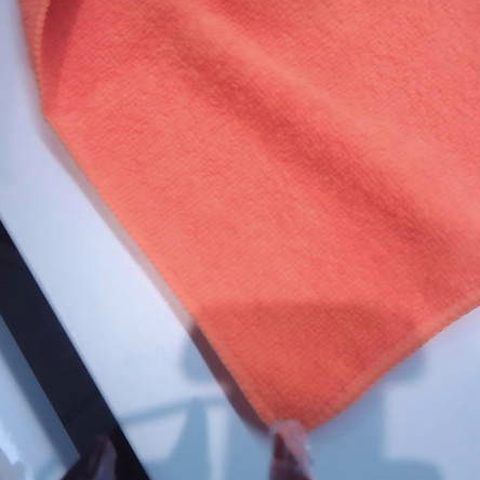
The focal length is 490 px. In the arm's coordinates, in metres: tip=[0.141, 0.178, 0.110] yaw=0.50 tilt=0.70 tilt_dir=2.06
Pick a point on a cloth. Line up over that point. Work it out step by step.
Cloth: pixel (335, 170)
Going straight down, the gripper lands at: (215, 388)
Gap right in the picture ~ 0.041 m
Gap up in the picture ~ 0.080 m
Picture right, in the arm's axes = (cos(yaw), sin(yaw)) = (cos(0.50), sin(0.50)) = (0.878, 0.479)
Picture up, in the arm's axes = (-sin(yaw), cos(yaw)) = (-0.479, 0.878)
Move = gap right * picture right + gap up * picture up = 0.041 * (0.878, 0.479) + 0.080 * (-0.479, 0.878) = (-0.002, 0.090) m
Goal = tip + move = (0.141, 0.178) + (-0.002, 0.090) = (0.139, 0.268) m
Distance to move = sqrt((-0.002)**2 + 0.090**2) = 0.090 m
Lined up already (within 0.02 m)? 0.090 >= 0.02, so no
